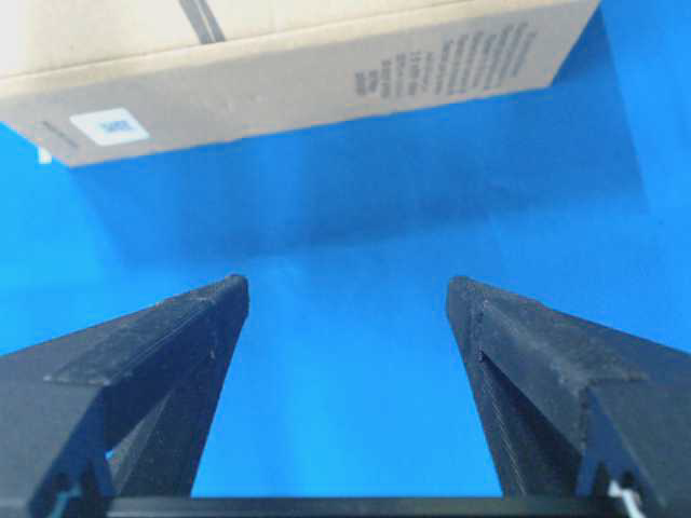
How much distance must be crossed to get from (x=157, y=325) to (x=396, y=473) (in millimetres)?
179

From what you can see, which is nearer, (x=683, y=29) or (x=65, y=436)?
(x=65, y=436)

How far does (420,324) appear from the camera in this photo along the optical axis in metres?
0.277

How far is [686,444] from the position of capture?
0.074m

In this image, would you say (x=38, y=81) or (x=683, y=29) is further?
(x=683, y=29)

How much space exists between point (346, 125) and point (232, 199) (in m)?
0.056

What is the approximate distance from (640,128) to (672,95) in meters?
0.019

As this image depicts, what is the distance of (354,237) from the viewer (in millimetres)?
283

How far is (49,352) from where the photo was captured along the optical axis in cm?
9.7

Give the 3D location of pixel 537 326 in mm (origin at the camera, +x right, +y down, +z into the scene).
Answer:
(31, 9, 111)

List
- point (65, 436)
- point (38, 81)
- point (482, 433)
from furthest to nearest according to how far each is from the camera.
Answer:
point (482, 433) → point (38, 81) → point (65, 436)

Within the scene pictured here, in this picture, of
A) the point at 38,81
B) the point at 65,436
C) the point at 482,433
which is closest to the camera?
the point at 65,436

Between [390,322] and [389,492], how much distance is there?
0.065 m

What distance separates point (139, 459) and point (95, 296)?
0.611ft

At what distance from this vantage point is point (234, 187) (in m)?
0.289

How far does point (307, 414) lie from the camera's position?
10.78 inches

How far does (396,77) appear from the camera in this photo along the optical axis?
26.0 centimetres

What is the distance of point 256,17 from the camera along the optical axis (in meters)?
0.218

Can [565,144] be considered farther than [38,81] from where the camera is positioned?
Yes

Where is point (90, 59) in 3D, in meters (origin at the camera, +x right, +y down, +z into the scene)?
(-0.080, -0.067, 0.223)

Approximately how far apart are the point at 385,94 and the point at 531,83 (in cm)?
6.1

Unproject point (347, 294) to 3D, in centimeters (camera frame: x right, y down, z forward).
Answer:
(0.2, 1.0, 28.0)

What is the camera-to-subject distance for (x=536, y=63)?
26.6 cm
